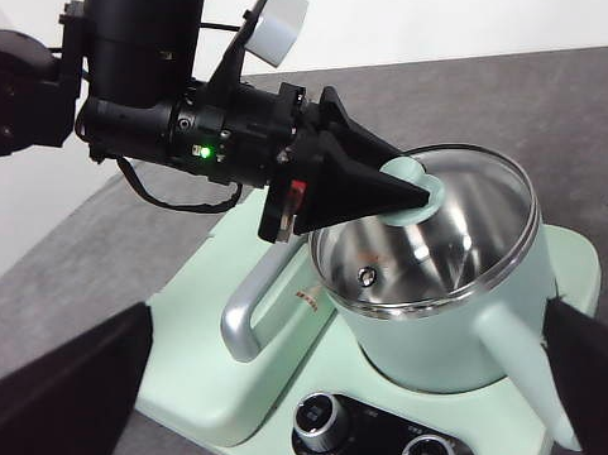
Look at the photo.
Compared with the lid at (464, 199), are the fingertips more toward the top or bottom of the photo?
Bottom

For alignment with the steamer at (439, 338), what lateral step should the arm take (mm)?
Right: 55 mm

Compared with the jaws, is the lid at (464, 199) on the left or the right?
Right

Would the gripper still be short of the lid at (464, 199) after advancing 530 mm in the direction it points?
No

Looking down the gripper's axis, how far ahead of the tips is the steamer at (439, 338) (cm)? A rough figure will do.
Approximately 18 cm

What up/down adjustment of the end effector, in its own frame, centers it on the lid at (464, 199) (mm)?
Down: 73 mm

